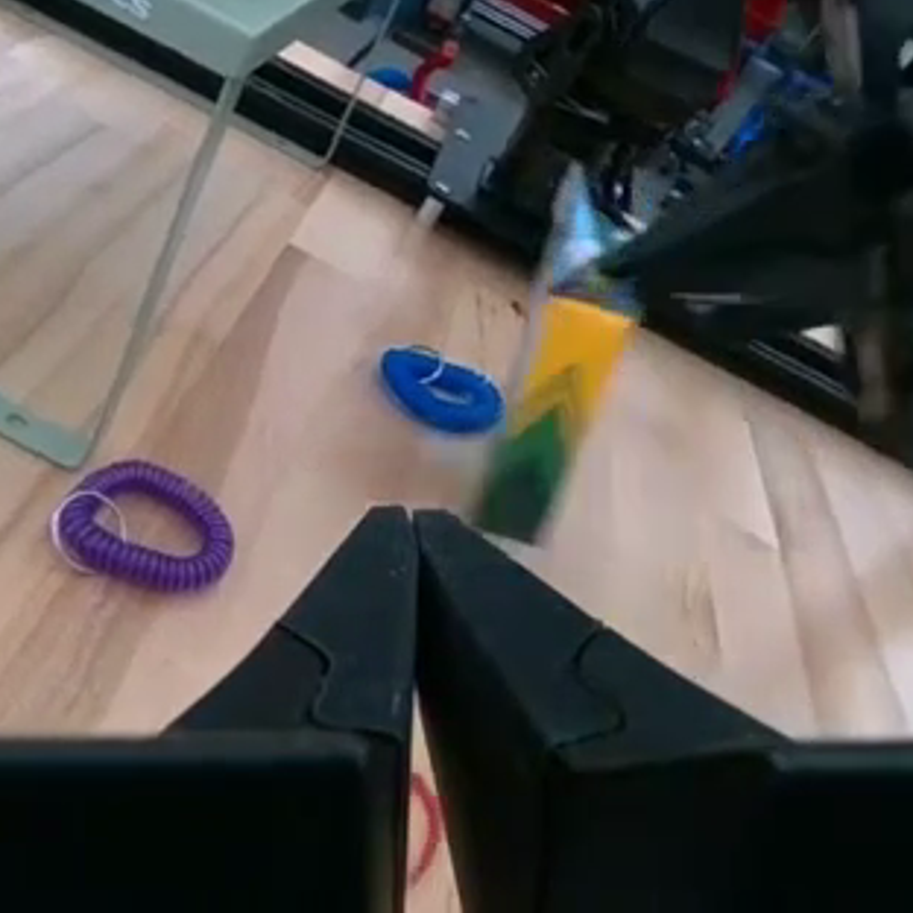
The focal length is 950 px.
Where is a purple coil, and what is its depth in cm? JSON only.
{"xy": [165, 572], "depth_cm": 28.3}
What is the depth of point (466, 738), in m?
0.078
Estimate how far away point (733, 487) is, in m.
0.476
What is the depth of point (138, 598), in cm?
27.8
